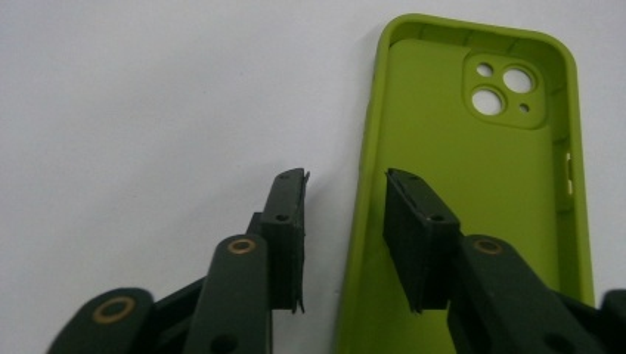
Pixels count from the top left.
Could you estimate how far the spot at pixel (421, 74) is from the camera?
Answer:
0.134 m, roughly.
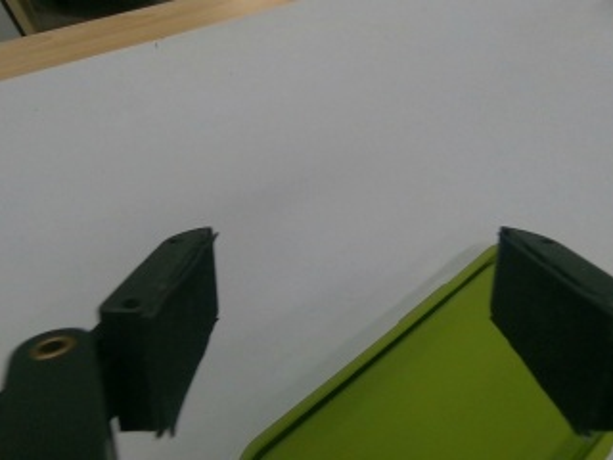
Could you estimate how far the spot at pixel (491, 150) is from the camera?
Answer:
0.237 m, roughly.
